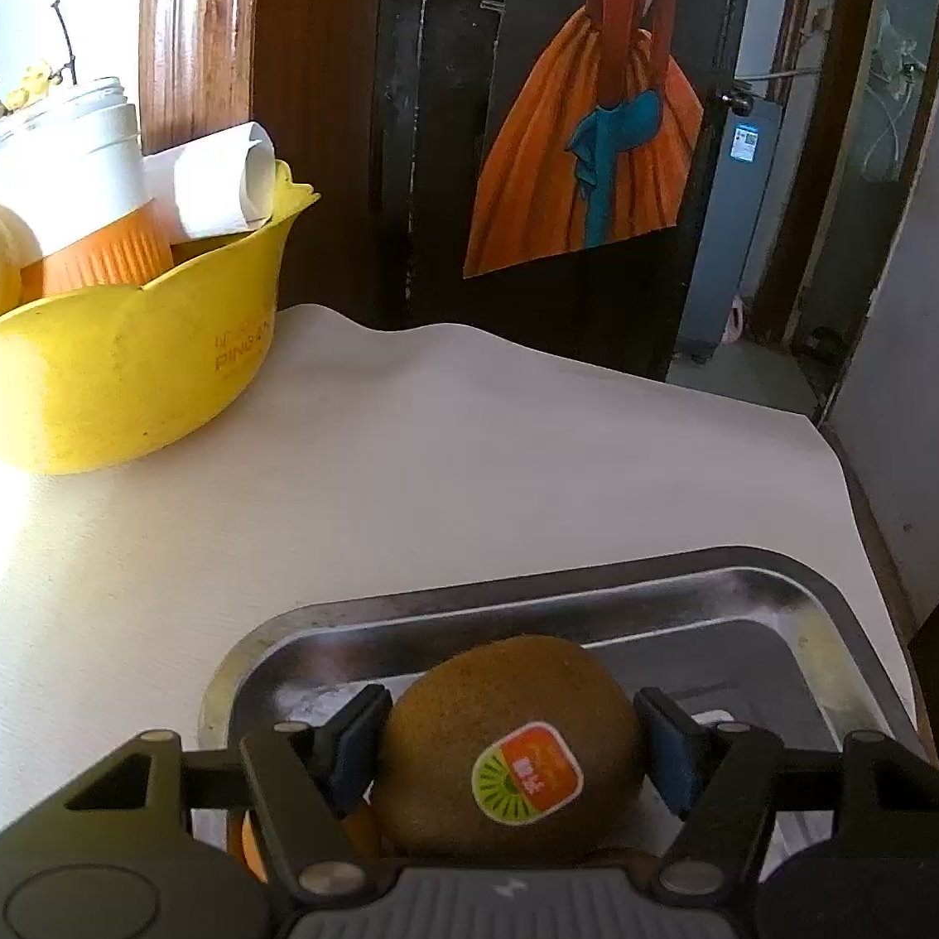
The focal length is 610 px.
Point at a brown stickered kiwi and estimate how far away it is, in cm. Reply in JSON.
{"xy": [453, 793], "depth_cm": 10.9}
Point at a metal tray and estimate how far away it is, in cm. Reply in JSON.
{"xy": [743, 633], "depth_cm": 19.1}
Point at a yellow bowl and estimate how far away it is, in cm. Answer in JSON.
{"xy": [89, 378], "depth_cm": 17.5}
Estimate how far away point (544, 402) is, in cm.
29.9
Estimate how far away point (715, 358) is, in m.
1.821
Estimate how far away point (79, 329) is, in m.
0.154
